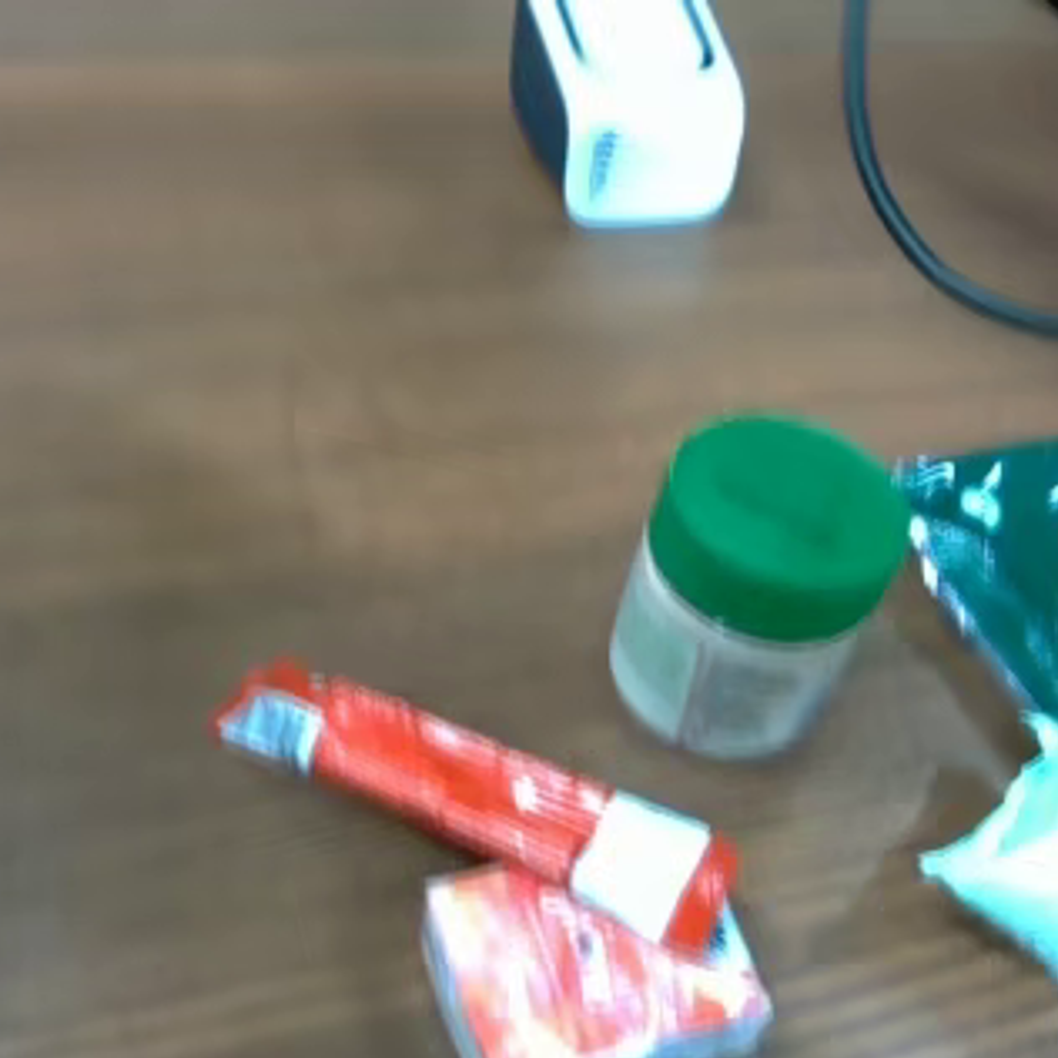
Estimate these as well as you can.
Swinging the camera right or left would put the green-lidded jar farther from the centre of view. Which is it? left
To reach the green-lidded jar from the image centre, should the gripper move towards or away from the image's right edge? towards
